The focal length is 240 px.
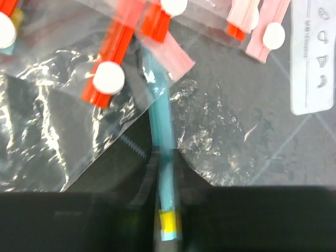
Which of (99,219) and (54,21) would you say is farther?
(54,21)

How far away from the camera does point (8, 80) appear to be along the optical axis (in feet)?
0.404

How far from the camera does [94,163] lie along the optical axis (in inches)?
5.71

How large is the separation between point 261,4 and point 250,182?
0.402 ft

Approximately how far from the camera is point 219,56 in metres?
0.153

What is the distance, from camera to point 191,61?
14.7 centimetres

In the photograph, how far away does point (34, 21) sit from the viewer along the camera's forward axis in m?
0.116

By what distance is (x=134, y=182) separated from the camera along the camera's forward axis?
0.091 meters

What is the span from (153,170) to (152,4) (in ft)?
0.281

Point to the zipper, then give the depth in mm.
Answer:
[160,124], 147 mm

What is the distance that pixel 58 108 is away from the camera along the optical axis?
132 millimetres

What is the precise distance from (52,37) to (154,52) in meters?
0.053

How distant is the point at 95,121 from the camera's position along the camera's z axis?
14.0cm

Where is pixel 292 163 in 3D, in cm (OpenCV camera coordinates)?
(9.7, 2.9, 18.4)

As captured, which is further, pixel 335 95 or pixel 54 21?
pixel 335 95

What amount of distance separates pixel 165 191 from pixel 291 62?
12.7 centimetres

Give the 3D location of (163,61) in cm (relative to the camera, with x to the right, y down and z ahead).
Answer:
(-0.3, -3.8, 13.9)
